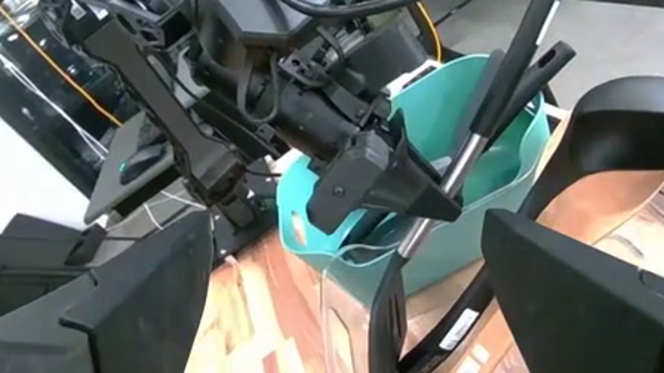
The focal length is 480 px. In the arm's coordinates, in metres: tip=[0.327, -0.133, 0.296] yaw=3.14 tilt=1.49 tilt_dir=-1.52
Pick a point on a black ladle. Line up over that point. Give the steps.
Black ladle: at (649, 122)
Going straight down, the gripper lands: below the picture
Offset right in the picture ≈ 0.123 m
Offset up in the picture ≈ 0.144 m
Picture right, in the arm's axes = (cos(yaw), sin(yaw)) = (cos(3.14), sin(3.14)) = (-1.000, 0.002)
Picture up, in the arm's axes = (-sin(yaw), cos(yaw)) = (-0.002, -1.000)
Move = offset right · picture right + offset up · picture up = 0.123 · (-1.000, 0.002) + 0.144 · (-0.002, -1.000) = (-0.123, -0.144) m
New position = tip + move = (0.327, -0.133) + (-0.123, -0.144) = (0.204, -0.277) m
Distance to move = √((-0.123)² + (-0.144)²) = 0.189 m
Lined up to begin with (within 0.02 m)? 0.189 ≥ 0.02, so no
